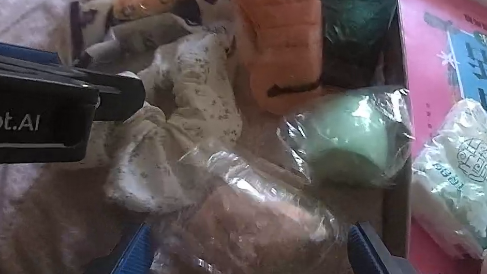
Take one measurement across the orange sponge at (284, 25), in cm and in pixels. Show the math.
Actual size ≈ 3.9 cm
Edges: (240, 31), (322, 21)
Size in pixels = √((322 - 240)² + (31 - 21)²) = 83 px
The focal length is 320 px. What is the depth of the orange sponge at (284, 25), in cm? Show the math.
Distance = focal length · actual size / size in pixels = 320 · 3.9 / 83 = 15.0 cm
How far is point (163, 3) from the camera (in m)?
0.174
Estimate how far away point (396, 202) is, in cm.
12.5
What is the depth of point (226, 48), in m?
0.172
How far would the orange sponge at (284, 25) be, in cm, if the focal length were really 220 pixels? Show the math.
Distance = focal length · actual size / size in pixels = 220 · 3.9 / 83 = 10.3 cm
